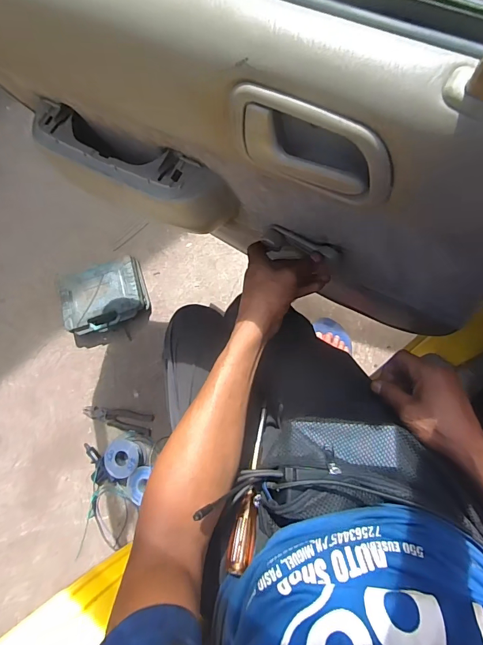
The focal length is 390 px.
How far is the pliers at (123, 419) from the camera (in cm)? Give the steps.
Edges: (82, 410), (151, 424)
True size parallel to the image plane ~ 20.3 cm
Apparent size = sqrt((151 - 82)**2 + (424 - 410)**2) = 70 px
Depth = focal length * true size / apparent size = 390 * 20.3 / 70 = 113.1 cm
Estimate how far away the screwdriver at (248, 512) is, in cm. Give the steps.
Edges: (265, 409), (226, 567)
True size parallel to the image plane ~ 20.5 cm
Apparent size = sqrt((265 - 226)**2 + (567 - 409)**2) = 163 px
Depth = focal length * true size / apparent size = 390 * 20.5 / 163 = 49.0 cm
